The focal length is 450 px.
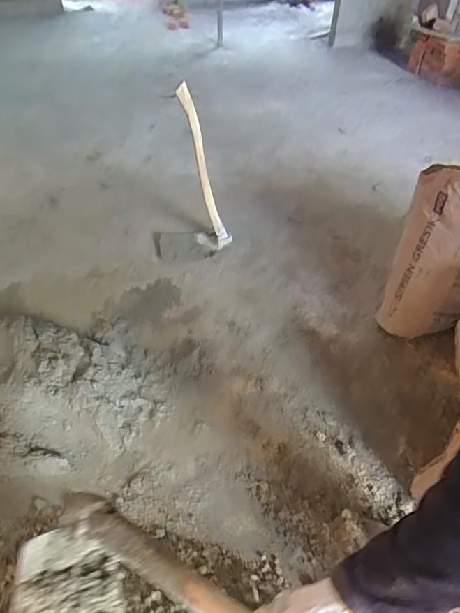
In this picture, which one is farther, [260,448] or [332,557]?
[260,448]

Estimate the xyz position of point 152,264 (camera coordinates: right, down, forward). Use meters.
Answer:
(-0.289, -0.157, 1.658)

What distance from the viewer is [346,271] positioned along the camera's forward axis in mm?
1707

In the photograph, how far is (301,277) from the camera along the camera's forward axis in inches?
65.88

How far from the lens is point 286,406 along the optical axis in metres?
1.237

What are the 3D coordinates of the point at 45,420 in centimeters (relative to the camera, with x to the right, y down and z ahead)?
(-47.4, 29.4, 111.8)

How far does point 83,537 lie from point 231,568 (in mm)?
408

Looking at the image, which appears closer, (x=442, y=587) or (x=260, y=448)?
(x=442, y=587)

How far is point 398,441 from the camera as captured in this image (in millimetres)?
1166

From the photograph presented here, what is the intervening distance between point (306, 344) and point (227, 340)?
25.0 cm

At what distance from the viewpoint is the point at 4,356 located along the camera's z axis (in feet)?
3.991

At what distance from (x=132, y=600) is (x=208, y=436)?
1.454 feet

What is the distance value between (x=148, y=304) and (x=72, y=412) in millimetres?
502

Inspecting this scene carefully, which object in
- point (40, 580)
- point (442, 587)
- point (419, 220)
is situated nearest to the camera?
point (442, 587)

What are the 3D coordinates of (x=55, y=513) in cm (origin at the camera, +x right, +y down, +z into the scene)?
(-40.1, 47.7, 99.3)

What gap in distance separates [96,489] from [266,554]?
1.378ft

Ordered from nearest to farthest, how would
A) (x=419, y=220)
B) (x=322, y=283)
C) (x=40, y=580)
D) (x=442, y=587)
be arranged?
1. (x=442, y=587)
2. (x=40, y=580)
3. (x=419, y=220)
4. (x=322, y=283)

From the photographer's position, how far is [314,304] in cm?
156.2

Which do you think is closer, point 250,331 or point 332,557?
point 332,557

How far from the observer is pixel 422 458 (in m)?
1.130

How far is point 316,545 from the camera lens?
3.108 ft

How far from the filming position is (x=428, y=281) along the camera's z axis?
130.5 cm

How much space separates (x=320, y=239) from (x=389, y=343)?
604 millimetres
